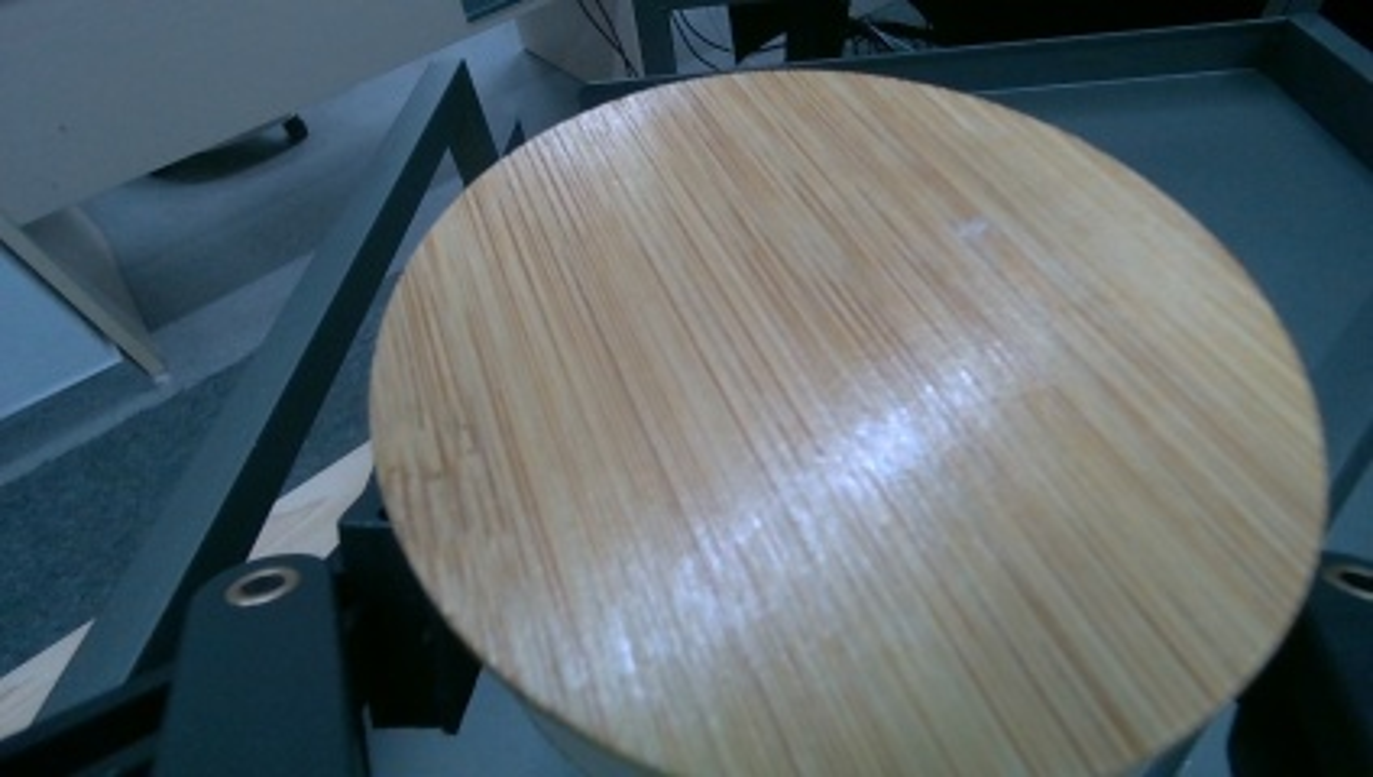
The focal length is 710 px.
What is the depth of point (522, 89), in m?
1.898
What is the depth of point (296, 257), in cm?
157.1
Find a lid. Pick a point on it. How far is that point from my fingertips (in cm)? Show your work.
Where the fingertips would meet: pixel (746, 435), depth ≈ 11.4 cm
Lid: pixel (843, 425), depth ≈ 7.0 cm
Forward = object depth - fingertip depth = 7.0 - 11.4 = -4.4 cm
Right of the fingertips ≈ 0.6 cm
Down from the fingertips ≈ -0.4 cm
Distance = √(forward² + right² + down²) = √((-4.4)² + 0.6² + (-0.4)²) = 4.5 cm
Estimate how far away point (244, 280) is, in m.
1.539
